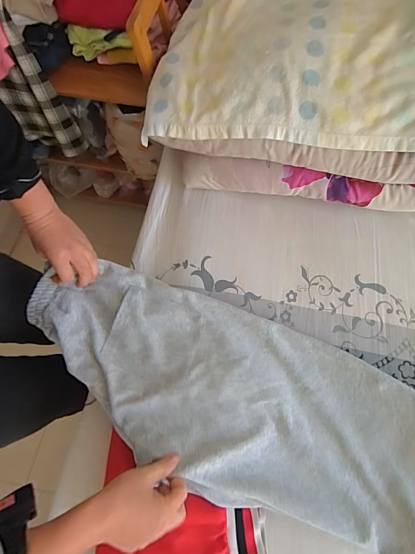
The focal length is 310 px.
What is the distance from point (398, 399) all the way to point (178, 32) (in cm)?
74.5

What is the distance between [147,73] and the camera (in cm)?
54.8

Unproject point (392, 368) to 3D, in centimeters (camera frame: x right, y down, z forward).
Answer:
(32.8, 15.5, 52.8)

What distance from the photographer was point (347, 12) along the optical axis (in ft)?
1.412

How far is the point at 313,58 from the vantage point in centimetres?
43.6

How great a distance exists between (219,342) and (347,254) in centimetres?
29.4

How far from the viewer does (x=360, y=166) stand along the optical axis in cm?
47.9

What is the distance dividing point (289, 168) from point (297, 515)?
1.746ft

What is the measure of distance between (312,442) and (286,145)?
1.548 ft

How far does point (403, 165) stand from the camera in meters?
0.457

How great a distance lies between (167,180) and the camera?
2.138 feet

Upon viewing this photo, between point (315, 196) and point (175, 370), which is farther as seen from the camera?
point (315, 196)

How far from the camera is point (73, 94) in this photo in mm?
650

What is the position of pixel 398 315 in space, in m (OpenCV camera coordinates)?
(0.354, 0.067, 0.541)

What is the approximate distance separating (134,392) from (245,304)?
8.89 inches

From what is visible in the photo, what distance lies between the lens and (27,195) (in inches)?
17.83

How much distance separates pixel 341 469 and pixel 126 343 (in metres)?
0.382

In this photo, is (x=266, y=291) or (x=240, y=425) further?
(x=266, y=291)

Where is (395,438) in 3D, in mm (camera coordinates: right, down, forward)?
(302, 250, 490)

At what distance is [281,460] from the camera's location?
19.36 inches

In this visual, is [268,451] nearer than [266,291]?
Yes
